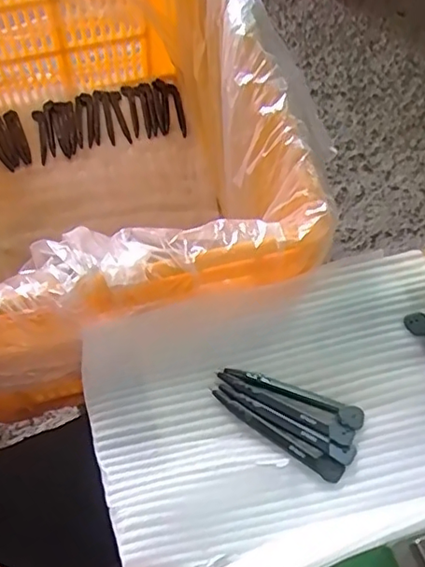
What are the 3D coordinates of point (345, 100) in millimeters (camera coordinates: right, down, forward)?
(277, -384, 1289)

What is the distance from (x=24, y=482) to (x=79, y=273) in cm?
19.7

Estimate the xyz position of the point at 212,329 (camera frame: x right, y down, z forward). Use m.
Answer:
(-0.001, 0.034, 0.424)

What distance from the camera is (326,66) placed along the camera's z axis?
1344mm

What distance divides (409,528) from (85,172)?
0.58 meters

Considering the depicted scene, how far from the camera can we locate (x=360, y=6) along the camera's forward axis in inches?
55.98

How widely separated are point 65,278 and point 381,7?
1290 mm

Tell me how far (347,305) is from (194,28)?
36.2 centimetres

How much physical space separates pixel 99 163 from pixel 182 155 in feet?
0.36

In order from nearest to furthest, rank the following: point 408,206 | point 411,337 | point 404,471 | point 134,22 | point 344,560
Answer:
1. point 344,560
2. point 404,471
3. point 411,337
4. point 134,22
5. point 408,206

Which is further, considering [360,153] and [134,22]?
[360,153]

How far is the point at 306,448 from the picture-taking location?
382 millimetres

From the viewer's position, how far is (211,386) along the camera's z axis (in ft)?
1.33

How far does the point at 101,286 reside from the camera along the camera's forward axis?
404 millimetres

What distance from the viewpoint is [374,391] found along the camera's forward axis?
16.28 inches

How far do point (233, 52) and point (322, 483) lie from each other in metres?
0.37

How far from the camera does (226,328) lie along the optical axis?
426 mm

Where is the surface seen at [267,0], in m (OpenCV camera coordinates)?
(0.124, -0.659, 1.424)

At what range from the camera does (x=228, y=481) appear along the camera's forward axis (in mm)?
360

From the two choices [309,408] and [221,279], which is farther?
[221,279]

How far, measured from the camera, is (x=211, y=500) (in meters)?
0.35

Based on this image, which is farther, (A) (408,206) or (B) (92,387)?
(A) (408,206)

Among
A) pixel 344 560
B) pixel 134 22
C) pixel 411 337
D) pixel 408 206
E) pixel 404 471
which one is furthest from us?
pixel 408 206
